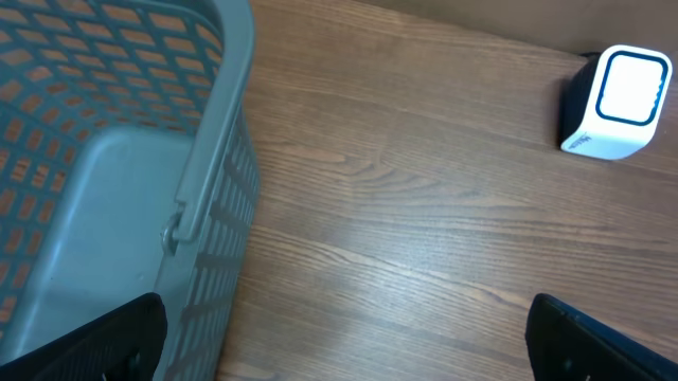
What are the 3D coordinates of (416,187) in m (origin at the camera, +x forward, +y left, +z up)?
(0.468, -0.103, 0.006)

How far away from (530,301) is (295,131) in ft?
1.251

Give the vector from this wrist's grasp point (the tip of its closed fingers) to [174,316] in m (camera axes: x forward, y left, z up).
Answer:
(0.080, 0.085, -0.031)

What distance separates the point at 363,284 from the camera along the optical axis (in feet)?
1.427

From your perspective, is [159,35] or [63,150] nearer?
[159,35]

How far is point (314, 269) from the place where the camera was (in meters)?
0.439

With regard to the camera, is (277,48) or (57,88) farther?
(277,48)

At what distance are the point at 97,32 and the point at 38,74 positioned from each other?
10.5cm

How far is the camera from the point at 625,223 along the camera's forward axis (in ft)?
1.510

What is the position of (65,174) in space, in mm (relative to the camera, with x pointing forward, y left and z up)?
(427, 346, 23)

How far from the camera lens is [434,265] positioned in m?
0.443

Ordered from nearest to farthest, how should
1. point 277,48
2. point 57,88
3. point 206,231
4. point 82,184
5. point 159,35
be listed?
point 206,231 → point 159,35 → point 57,88 → point 82,184 → point 277,48

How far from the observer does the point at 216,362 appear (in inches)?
15.11

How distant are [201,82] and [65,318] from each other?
0.334 metres

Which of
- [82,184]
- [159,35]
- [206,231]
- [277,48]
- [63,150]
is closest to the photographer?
[206,231]

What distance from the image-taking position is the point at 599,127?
1.407ft

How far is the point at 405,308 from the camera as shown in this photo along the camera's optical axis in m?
0.429

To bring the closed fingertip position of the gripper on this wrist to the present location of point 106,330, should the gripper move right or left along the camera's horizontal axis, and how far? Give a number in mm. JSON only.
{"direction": "left", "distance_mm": 49}

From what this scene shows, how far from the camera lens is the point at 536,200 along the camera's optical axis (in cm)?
46.6

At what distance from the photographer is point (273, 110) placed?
49.2cm

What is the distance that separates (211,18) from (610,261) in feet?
1.753

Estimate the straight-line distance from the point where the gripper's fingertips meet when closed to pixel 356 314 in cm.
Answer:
35.2

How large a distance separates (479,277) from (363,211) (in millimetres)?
171

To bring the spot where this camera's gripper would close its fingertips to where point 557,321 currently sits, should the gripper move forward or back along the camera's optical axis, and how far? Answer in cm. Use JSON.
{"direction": "back", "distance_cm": 1.8}

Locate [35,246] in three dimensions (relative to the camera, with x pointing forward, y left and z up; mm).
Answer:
(404, 363, -64)

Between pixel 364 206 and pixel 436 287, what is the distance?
137mm

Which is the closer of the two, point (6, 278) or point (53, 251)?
point (6, 278)
